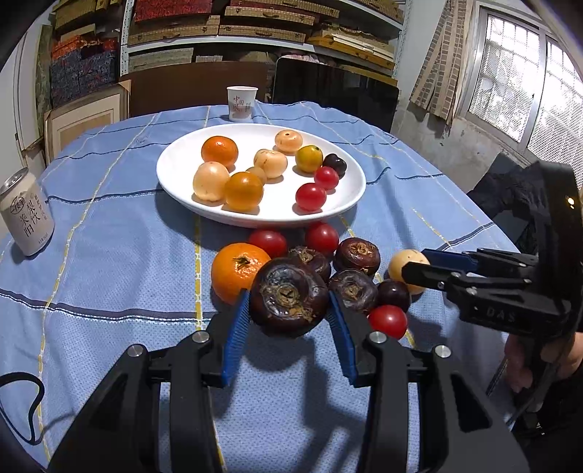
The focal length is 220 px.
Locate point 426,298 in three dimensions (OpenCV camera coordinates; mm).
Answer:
(130, 55, 178)

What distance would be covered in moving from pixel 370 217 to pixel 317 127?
13.60 inches

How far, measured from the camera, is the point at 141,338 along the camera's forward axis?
0.392 feet

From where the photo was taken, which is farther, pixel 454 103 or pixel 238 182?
pixel 454 103

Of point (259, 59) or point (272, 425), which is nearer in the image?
point (272, 425)

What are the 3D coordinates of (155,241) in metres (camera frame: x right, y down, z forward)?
(-0.124, 0.001, 0.183)

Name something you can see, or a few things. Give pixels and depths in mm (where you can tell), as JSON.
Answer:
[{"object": "red tomato", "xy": [388, 320], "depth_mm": 135}, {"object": "small dark plum", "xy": [394, 294], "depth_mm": 156}, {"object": "white plate", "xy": [175, 171], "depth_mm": 232}, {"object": "drink can", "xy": [26, 215]}, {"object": "paper cup", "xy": [241, 103], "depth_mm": 430}, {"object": "dark wrinkled fruit", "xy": [290, 297], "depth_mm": 110}]

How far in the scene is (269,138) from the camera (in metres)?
0.346

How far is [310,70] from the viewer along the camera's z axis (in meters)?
1.054

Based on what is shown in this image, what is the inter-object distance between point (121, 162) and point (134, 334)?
304 mm

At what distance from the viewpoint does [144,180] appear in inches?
9.80

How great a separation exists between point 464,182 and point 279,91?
52.21 inches

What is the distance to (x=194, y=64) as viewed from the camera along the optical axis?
89.0cm

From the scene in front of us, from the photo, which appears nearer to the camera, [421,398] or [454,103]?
[421,398]

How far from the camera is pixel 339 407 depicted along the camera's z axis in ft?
0.361

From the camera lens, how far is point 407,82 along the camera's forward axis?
125.8 centimetres

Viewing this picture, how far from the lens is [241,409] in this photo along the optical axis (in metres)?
0.103

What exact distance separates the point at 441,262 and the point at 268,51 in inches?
59.75
